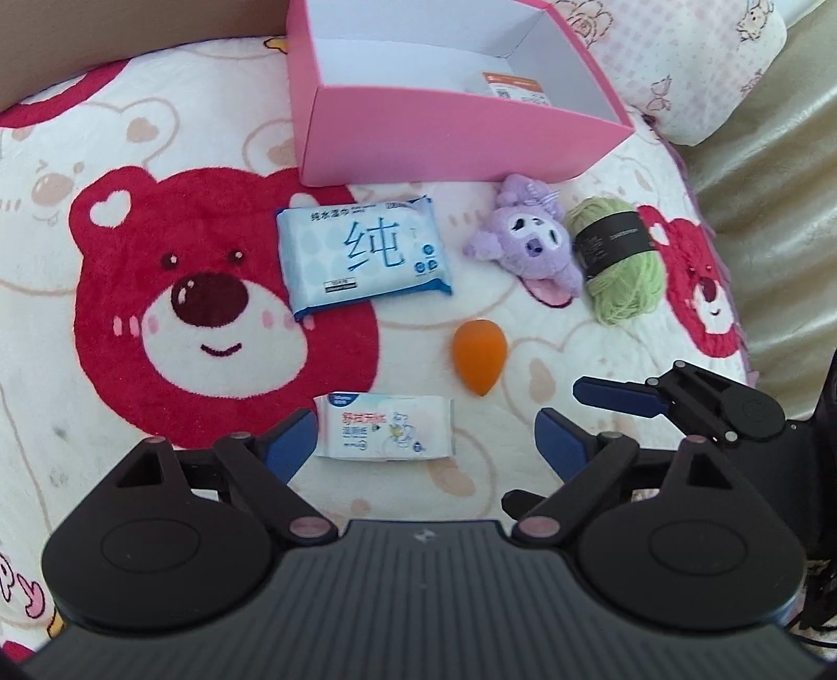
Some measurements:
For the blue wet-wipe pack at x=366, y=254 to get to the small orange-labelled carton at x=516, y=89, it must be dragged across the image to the right.
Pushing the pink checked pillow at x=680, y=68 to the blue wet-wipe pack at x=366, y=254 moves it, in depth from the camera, closer
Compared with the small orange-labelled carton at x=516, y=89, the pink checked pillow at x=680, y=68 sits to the right in the photo.
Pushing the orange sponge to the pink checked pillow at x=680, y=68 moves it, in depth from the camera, farther
